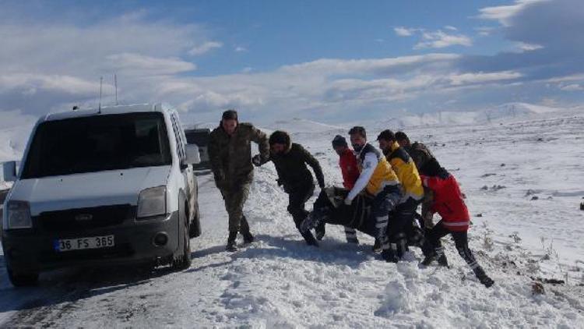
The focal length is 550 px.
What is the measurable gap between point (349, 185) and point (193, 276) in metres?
2.59

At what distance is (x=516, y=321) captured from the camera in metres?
5.18

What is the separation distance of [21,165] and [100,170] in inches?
37.9

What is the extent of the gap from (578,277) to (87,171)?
7.22 m

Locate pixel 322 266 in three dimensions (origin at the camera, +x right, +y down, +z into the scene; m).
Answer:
(0.35, 1.15, 6.24)

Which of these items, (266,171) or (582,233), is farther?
(266,171)

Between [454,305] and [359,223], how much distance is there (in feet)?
7.25

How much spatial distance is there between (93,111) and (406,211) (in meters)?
4.11

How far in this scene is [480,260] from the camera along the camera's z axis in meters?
8.34

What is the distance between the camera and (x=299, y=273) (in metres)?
5.83

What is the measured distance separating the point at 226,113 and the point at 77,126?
5.95 ft

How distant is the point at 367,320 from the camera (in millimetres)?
4660

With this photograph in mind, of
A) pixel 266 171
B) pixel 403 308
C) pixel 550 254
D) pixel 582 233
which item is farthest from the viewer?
pixel 266 171

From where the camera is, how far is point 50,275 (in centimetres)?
654

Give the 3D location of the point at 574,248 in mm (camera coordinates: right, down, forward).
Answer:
(5524, 1638, 10797)

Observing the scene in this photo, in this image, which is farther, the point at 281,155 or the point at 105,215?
the point at 281,155

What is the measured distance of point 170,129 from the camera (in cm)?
679

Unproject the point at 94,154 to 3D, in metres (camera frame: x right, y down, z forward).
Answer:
(-2.29, -0.11, 6.39)

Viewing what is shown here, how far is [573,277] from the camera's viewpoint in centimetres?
847

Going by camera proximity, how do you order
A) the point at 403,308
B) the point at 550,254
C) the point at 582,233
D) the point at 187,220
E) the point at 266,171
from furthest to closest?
the point at 266,171 > the point at 582,233 > the point at 550,254 > the point at 187,220 > the point at 403,308

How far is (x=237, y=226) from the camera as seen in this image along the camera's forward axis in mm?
7238

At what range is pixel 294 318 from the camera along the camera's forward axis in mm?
4531
